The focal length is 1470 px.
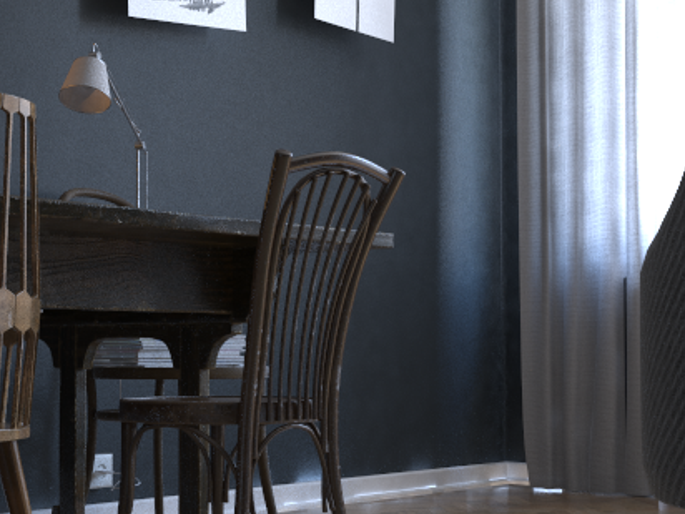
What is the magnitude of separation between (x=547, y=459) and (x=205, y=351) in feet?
7.94

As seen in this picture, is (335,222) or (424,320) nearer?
(335,222)

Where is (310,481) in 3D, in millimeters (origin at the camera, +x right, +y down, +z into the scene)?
(-102, 711, 4652)

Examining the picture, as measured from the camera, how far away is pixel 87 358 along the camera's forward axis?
3.27 metres

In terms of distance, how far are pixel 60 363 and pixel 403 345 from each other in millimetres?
1931

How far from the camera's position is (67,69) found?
397cm

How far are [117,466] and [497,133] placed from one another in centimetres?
220

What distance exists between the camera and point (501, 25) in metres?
5.60

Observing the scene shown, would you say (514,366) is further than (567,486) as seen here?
Yes

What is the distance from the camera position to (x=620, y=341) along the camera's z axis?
199 inches

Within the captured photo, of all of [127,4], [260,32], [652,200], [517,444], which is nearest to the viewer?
[127,4]

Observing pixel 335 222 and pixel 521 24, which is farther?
pixel 521 24

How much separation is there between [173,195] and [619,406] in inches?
69.7

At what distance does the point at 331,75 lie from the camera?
15.8 ft

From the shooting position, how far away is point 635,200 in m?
5.00

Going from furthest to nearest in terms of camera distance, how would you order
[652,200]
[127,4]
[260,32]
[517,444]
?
[517,444], [652,200], [260,32], [127,4]

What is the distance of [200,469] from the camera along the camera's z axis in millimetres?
3021

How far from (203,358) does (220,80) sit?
1.58m

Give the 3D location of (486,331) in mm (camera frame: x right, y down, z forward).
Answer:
(532, 277, 5447)

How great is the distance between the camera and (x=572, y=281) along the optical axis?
5.13 meters

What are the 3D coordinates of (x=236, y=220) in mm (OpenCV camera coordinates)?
(-189, -65, 2638)

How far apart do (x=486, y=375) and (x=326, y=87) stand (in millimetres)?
1309

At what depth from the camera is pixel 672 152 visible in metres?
4.93
